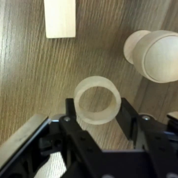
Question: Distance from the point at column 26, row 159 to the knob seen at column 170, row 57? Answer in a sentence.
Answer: A straight line from the knob seen at column 170, row 57 to the point at column 26, row 159 would be 13.3 centimeters long.

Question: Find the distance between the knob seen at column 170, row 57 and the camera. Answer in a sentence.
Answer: In this image, the depth of the knob seen at column 170, row 57 is roughly 15.6 centimeters.

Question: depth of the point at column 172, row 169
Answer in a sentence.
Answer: The distance from the camera to the point at column 172, row 169 is 7.5 centimeters.

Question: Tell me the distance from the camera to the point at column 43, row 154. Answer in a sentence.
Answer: In camera coordinates, the point at column 43, row 154 has a depth of 11.0 centimeters.

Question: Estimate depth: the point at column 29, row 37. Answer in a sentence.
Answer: The scene depth at the point at column 29, row 37 is 19.9 centimeters.

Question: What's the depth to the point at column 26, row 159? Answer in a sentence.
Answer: The point at column 26, row 159 is at a depth of 9.3 centimeters.

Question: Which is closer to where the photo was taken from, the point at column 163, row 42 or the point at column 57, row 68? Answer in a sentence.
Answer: Of the point at column 163, row 42 and the point at column 57, row 68, the one in front from the camera's view is the point at column 163, row 42.

